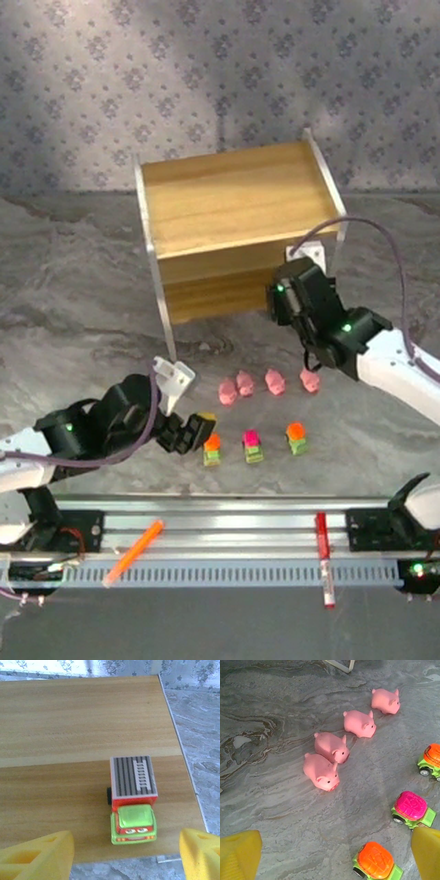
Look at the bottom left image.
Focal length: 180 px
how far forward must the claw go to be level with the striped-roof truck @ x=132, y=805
2 cm.
